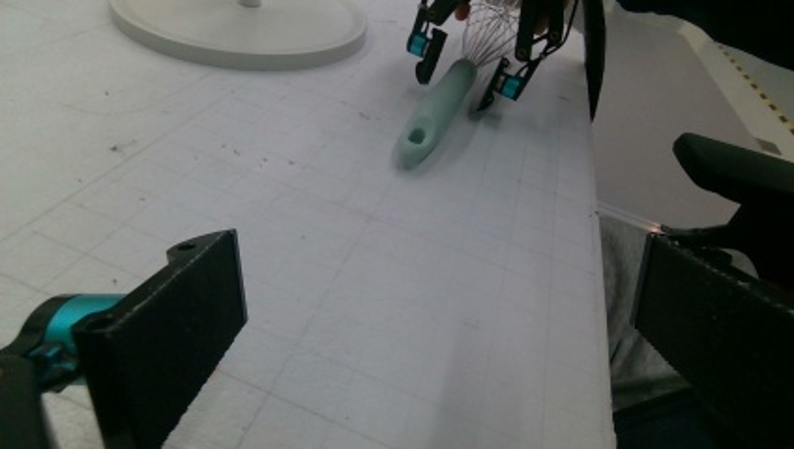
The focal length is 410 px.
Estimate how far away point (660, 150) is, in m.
1.809
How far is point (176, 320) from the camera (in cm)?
7.1
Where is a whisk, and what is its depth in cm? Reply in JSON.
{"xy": [414, 144], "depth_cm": 23.6}
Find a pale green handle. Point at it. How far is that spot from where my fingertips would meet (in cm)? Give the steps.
Where the fingertips would meet: at (431, 251), depth ≈ 11.4 cm
Pale green handle: at (433, 115), depth ≈ 25.4 cm
Ahead = object depth - fingertip depth = 25.4 - 11.4 = 14.0 cm
Right of the fingertips ≈ 1.3 cm
Down from the fingertips ≈ -7.6 cm
Straight-line distance = √(ahead² + right² + down²) = √(14.0² + 1.3² + (-7.6)²) = 16.0 cm
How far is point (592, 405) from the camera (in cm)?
15.6
